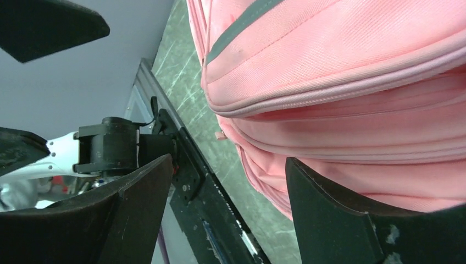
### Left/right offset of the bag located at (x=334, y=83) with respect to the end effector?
right 4.8 centimeters

